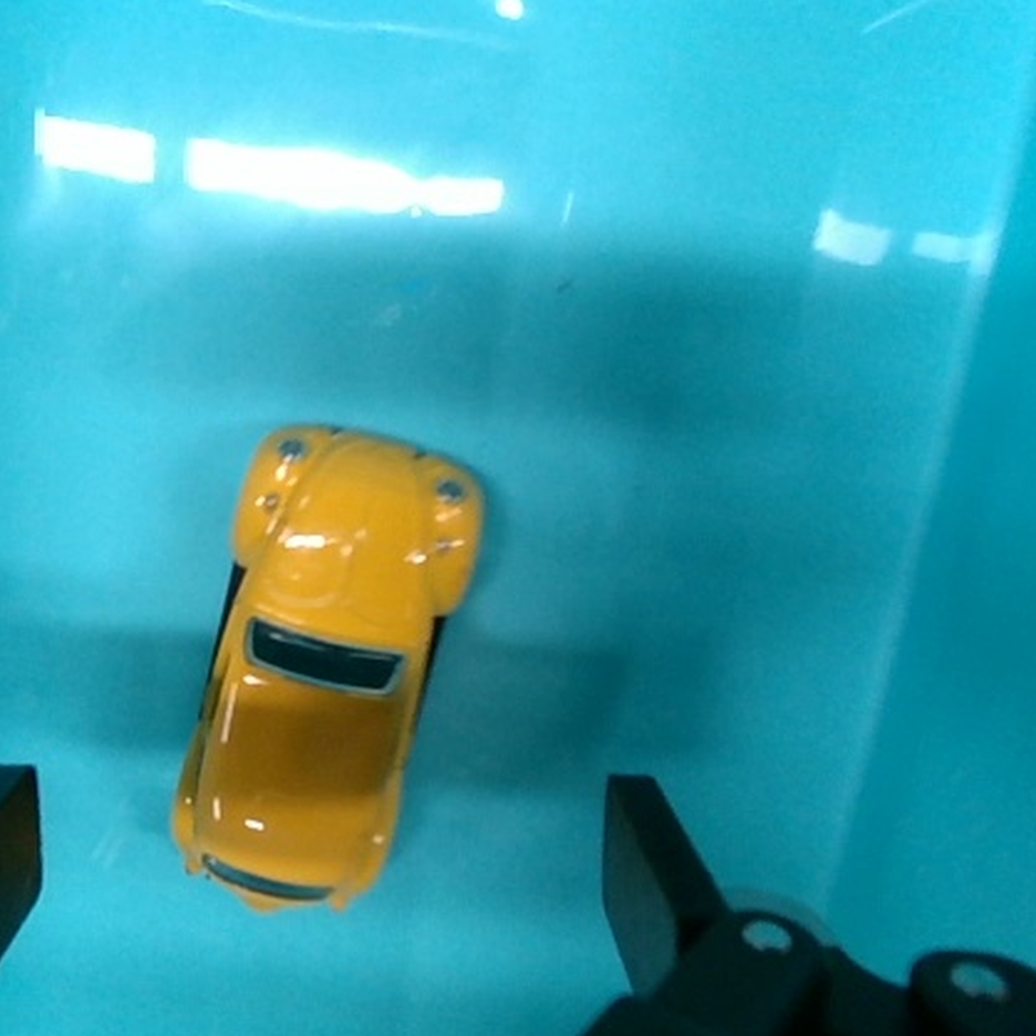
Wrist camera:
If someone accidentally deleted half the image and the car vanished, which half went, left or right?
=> left
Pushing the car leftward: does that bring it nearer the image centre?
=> no
